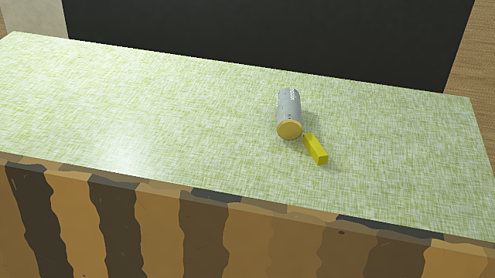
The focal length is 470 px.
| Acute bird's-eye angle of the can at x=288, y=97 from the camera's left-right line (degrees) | 88 |
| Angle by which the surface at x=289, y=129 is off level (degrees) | 90 |
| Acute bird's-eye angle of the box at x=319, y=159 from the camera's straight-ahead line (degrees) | 19 |
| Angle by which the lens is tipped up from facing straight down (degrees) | 53 |
